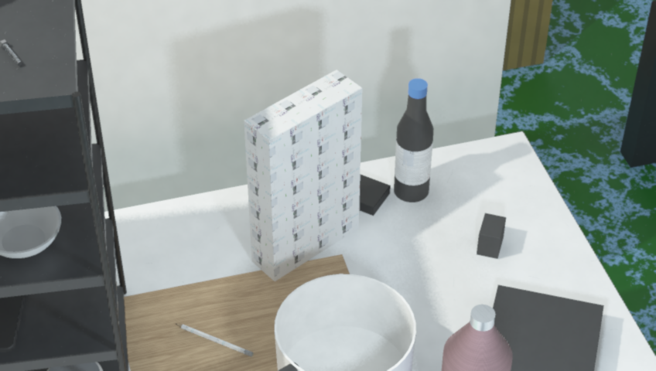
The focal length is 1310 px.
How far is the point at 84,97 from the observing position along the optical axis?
5.484 feet

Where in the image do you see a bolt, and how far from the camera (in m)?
(10, 52), 1.487 m

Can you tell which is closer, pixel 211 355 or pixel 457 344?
pixel 457 344

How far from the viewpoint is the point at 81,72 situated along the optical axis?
170.8cm

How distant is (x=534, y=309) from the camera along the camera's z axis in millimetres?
1971

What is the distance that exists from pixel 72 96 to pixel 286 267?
0.697 m

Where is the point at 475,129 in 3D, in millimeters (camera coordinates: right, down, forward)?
(280, -106, 2486)

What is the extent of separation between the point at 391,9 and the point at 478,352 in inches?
31.35

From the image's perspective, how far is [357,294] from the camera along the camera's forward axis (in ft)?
6.379

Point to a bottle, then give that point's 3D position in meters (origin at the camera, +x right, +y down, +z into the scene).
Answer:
[414, 146], at (0.139, -0.063, 2.108)

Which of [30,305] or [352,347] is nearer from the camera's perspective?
[30,305]

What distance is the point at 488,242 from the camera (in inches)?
81.94

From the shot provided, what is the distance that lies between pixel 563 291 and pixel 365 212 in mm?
352

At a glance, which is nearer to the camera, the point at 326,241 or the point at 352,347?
the point at 352,347

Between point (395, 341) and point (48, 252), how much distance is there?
557 mm

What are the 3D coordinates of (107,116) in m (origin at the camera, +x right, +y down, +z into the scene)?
(-0.373, -0.117, 2.219)

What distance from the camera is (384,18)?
2241 millimetres

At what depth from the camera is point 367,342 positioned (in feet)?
6.467

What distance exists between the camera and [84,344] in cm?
176.0
